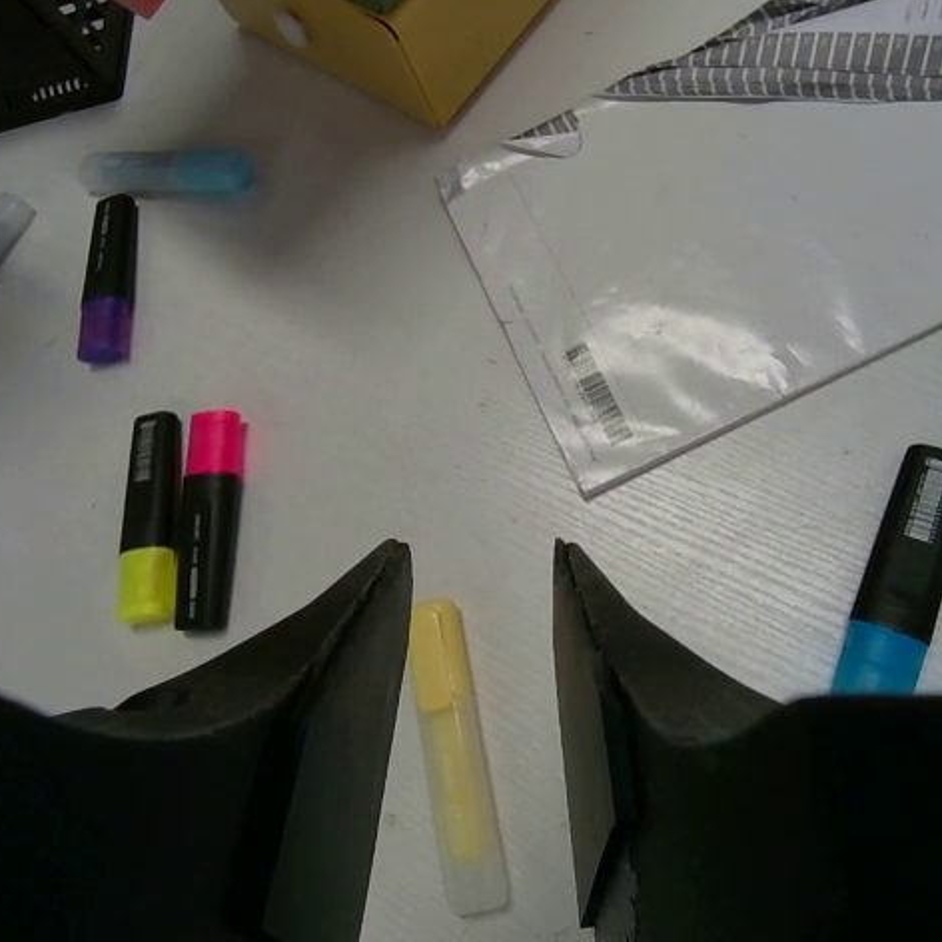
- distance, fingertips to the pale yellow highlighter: 179 mm
